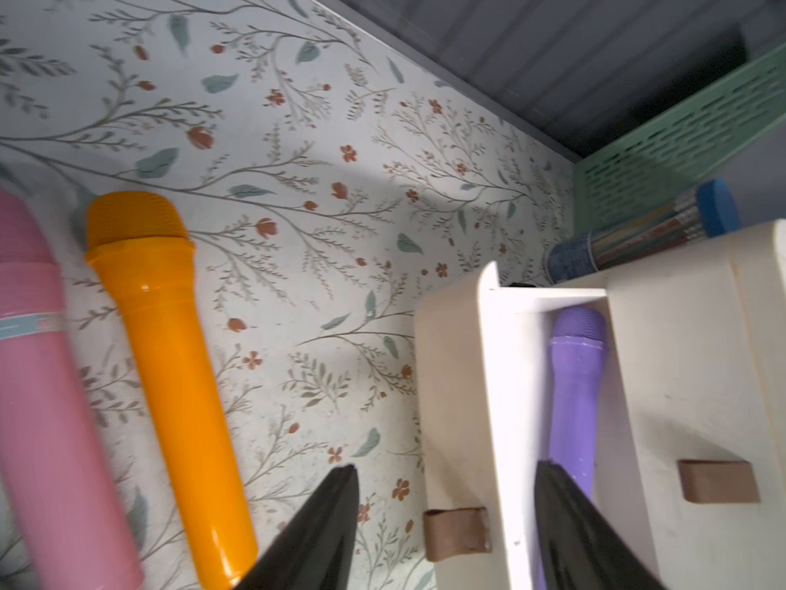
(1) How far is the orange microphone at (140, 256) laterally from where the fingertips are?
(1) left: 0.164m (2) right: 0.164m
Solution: (1) left: 0.164m
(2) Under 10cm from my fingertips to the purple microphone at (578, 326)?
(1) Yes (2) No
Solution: (2) No
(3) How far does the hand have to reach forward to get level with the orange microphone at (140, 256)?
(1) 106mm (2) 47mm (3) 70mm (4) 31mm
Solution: (1) 106mm
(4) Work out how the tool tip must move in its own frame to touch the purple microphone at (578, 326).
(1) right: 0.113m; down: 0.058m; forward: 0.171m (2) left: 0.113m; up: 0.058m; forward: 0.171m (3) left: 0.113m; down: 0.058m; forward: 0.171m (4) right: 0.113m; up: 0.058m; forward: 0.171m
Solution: (1) right: 0.113m; down: 0.058m; forward: 0.171m
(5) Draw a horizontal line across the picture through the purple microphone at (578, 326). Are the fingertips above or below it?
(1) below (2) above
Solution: (1) below
